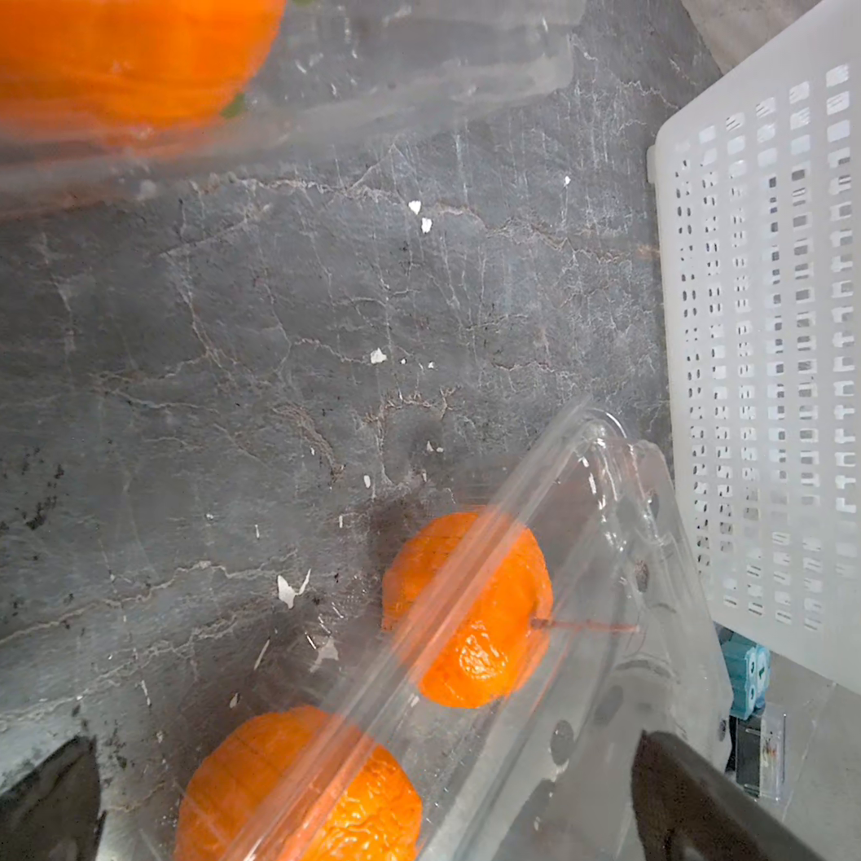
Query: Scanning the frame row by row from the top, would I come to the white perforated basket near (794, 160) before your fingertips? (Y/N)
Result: Y
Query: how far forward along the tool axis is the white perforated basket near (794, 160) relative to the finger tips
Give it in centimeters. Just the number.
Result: 21.9
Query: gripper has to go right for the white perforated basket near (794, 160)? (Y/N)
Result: Y
